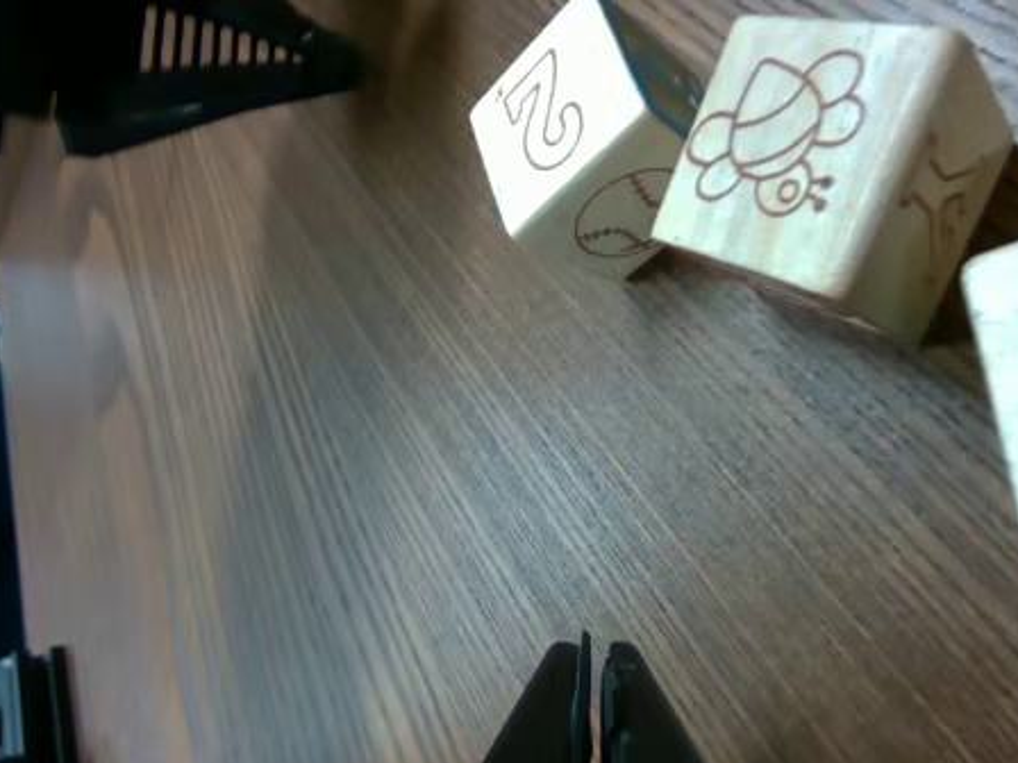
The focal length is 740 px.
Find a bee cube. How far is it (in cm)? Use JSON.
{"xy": [846, 151], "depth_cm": 8.0}
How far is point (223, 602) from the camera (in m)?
0.234
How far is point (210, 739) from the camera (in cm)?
23.0
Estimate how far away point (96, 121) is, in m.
0.186
